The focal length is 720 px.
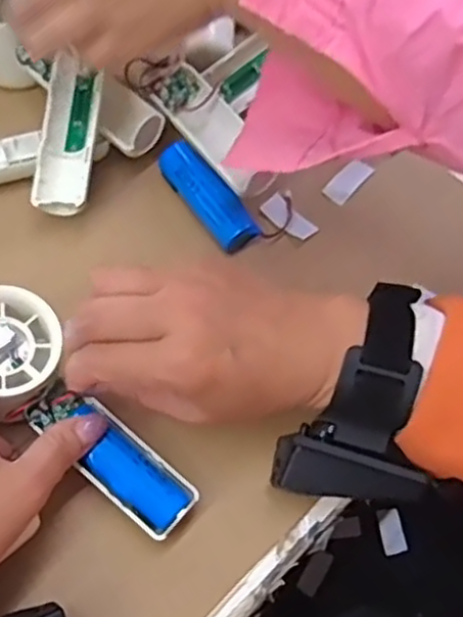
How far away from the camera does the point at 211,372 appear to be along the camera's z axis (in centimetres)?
31.2

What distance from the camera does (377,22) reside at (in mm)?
322

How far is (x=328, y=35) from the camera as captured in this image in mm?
332

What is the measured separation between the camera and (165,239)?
0.43 meters

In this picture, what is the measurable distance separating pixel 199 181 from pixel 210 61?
0.283ft

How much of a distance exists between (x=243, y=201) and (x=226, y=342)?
14.8 cm

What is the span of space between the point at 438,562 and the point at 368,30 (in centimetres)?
36.6

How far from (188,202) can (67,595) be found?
0.23 meters

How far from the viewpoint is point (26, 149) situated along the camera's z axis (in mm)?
447

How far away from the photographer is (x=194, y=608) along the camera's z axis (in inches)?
13.44

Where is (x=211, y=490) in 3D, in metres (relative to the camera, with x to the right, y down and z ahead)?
(-0.011, 0.096, 0.366)

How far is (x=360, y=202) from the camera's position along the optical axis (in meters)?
0.47

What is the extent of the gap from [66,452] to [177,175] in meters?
0.19

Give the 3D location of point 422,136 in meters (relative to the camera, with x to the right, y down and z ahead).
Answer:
(0.080, -0.072, 0.343)

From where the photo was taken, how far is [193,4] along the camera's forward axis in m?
0.36

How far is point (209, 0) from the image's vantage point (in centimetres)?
35.6

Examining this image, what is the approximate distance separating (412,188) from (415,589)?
27.4 centimetres

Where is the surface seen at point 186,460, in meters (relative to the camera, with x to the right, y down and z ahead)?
(-0.024, 0.081, 0.368)
